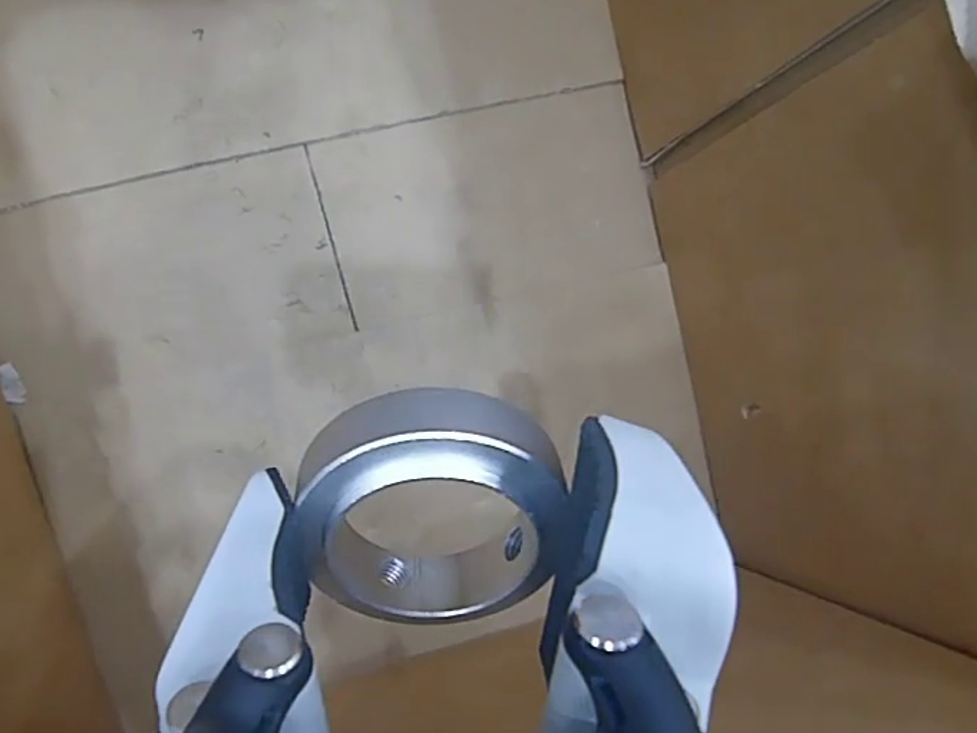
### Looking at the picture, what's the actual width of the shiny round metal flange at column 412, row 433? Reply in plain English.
The span of the shiny round metal flange at column 412, row 433 from edge to edge is 0.043 m.

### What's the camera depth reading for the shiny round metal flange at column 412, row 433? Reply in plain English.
From where the picture was taken, the shiny round metal flange at column 412, row 433 is about 0.106 m away.

